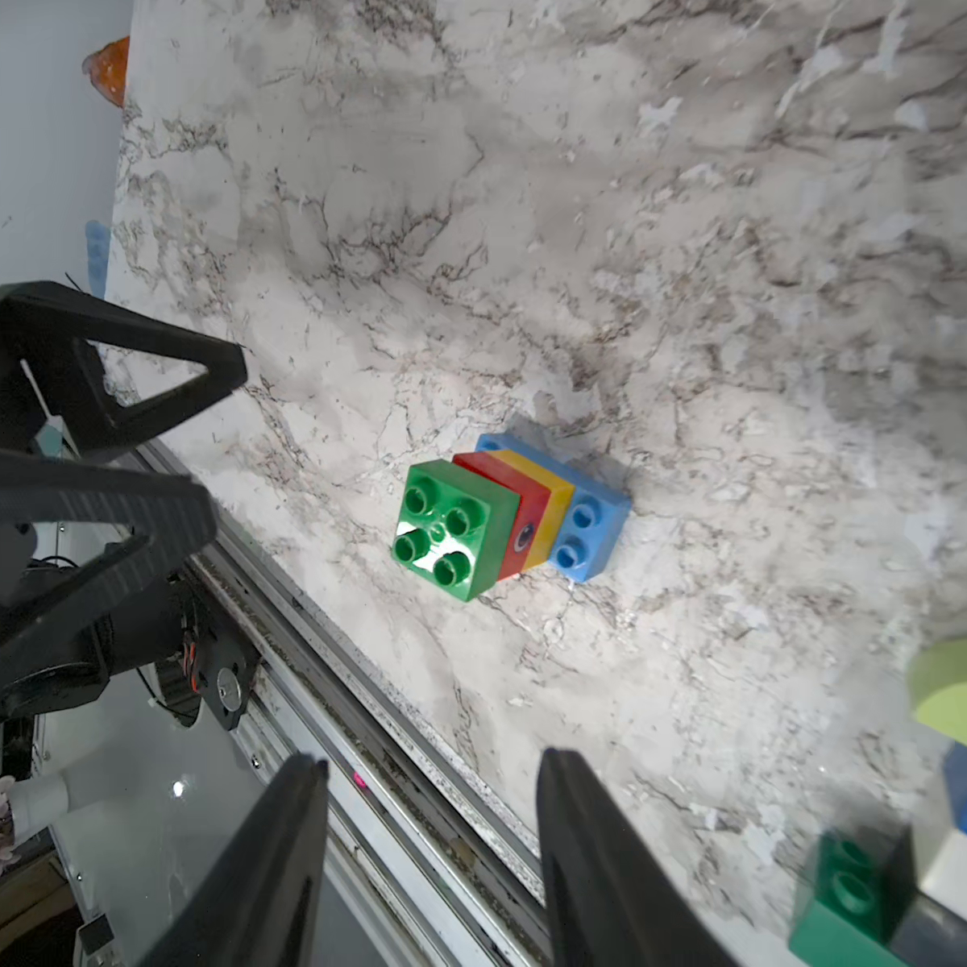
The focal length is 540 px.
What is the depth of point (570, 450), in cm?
22.5
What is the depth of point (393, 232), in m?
0.278
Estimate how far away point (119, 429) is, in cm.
20.0
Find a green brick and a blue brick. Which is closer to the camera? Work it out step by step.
Green brick: pixel (458, 508), depth: about 16.4 cm
Blue brick: pixel (599, 512), depth: about 20.0 cm
Compare the depths: 16.4 < 20.0
Closer: green brick
